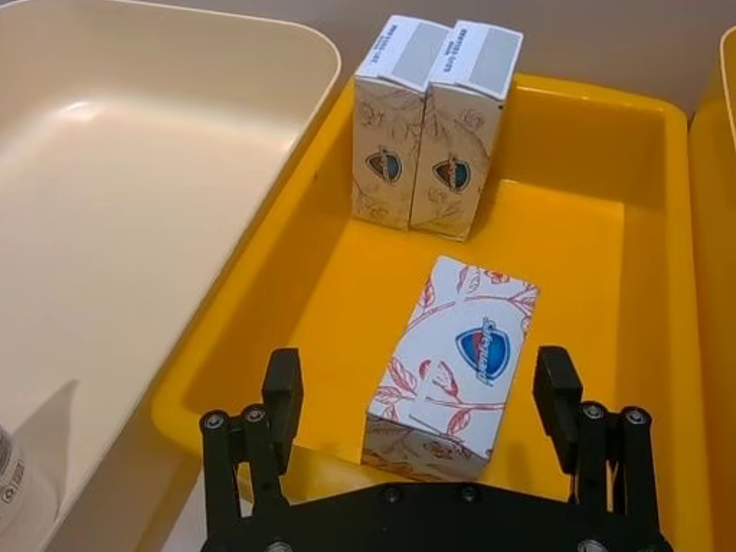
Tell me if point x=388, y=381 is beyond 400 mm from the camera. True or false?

false

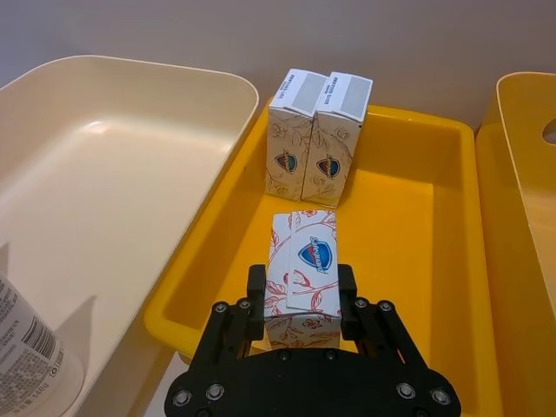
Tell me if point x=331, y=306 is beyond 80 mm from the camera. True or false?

true

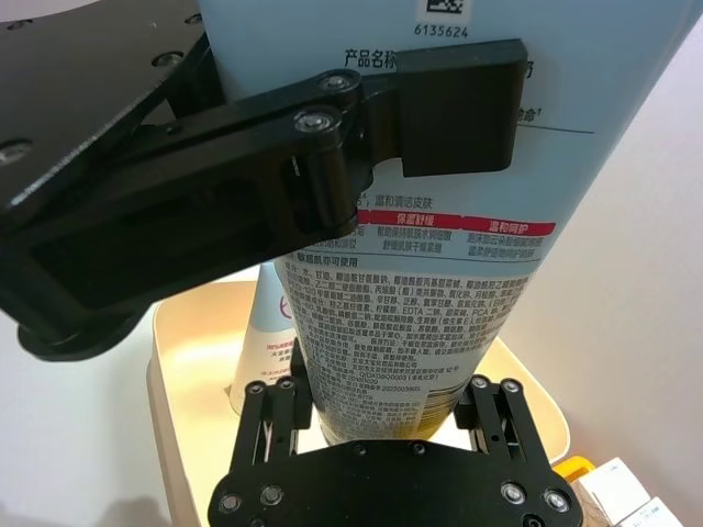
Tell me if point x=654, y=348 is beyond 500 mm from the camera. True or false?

false

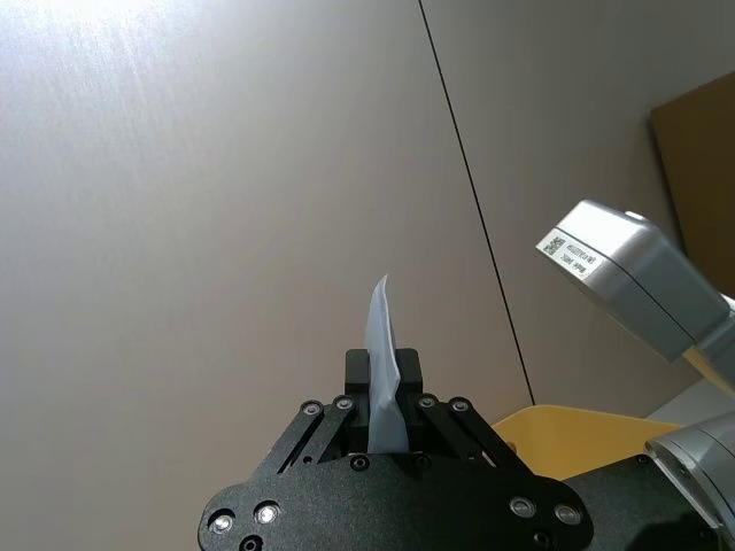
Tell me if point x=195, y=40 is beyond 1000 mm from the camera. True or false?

false

